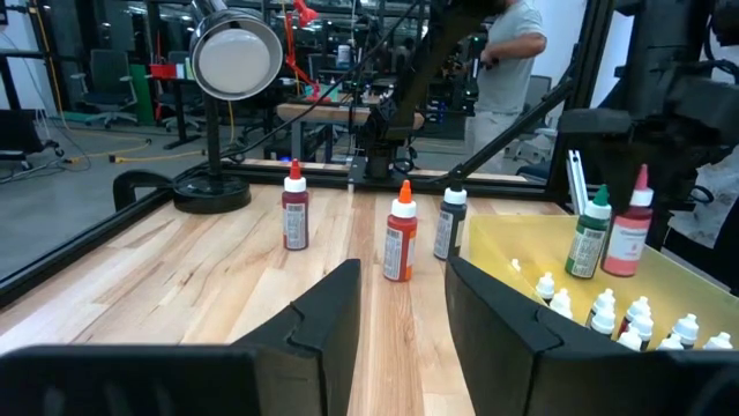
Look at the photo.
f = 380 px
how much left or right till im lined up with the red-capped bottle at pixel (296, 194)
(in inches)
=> 4.3 inches left.
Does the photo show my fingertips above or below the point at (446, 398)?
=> In the photo, the fingertips are above the point at (446, 398).
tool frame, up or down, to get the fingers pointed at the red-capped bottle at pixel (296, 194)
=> To aim directly at the red-capped bottle at pixel (296, 194), the end effector must shift, in its own frame, down.
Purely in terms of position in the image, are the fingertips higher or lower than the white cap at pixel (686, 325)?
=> In the image, the fingertips appear higher than the white cap at pixel (686, 325).
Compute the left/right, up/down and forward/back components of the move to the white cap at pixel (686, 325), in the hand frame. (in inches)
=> Should be 10.7 inches right, 6.1 inches down and 7.2 inches forward.
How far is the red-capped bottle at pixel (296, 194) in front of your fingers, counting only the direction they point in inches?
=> Around 14.3 inches to go.
